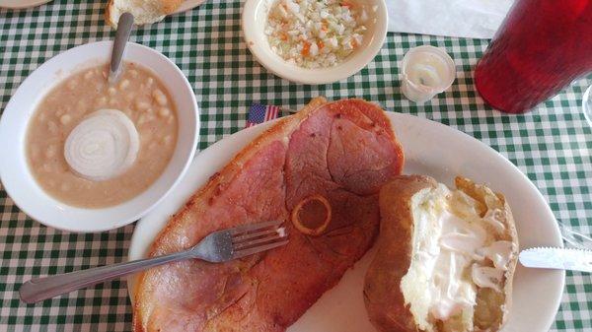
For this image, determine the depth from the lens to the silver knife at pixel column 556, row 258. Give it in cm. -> 58.7 cm
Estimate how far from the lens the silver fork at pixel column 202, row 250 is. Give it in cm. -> 58.6 cm
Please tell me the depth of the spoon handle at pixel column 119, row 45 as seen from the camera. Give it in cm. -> 62.4 cm
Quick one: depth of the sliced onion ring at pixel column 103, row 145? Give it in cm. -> 59.7 cm
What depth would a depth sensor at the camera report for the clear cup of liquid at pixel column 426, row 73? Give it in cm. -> 65.4 cm
